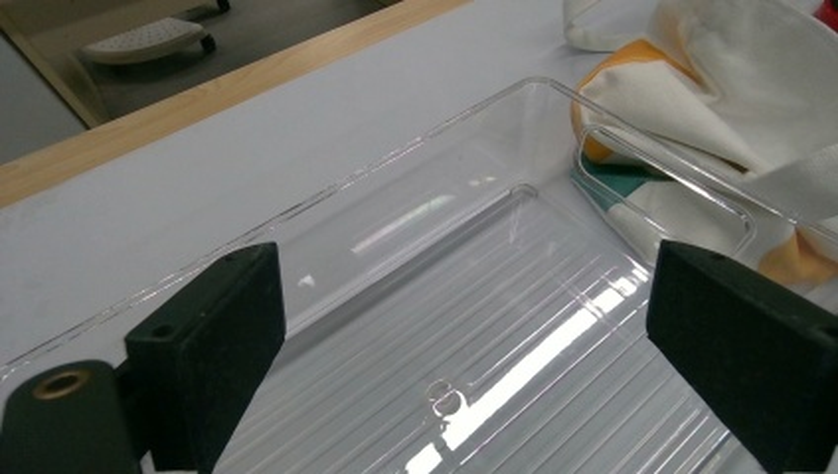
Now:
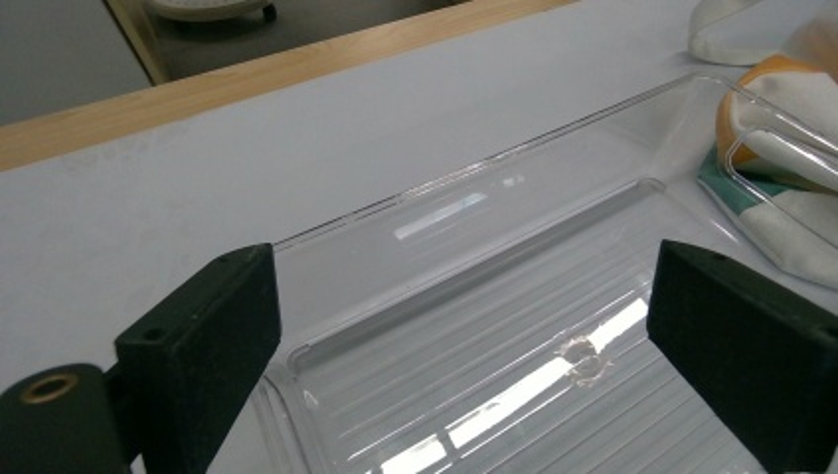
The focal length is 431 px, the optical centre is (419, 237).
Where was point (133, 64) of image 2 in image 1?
[67, 116]
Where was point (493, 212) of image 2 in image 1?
[361, 244]
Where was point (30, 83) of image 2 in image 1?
out of view
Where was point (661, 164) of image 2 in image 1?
[529, 169]
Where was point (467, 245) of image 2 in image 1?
[333, 285]
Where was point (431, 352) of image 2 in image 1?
[288, 409]
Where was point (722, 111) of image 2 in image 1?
[574, 108]
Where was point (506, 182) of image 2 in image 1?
[377, 210]
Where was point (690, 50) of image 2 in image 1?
[569, 41]
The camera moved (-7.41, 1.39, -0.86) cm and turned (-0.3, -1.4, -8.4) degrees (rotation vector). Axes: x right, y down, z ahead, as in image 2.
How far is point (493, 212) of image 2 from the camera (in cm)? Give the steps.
Match in image 1: (361, 244)
Lens distortion: small
Corrected for the turn = (361, 244) rotated by (0.3, 1.4, 8.4) degrees = (371, 234)
Parallax in x = 371 - 493 = -122 px
Pixels from centre = 371 - 419 = -48 px
Depth = (focal length · move right - pixels from centre · move ahead) / parallax = (431 · (-7.41) - (-48) · (-0.86)) / (-122) = (-3193.71 - 41.28) / (-122) = -3234.99 / (-122) = 26.5 cm
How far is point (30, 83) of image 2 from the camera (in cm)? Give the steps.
Match in image 1: out of view, so can't triangulate
Depth ≈ 108.2 cm
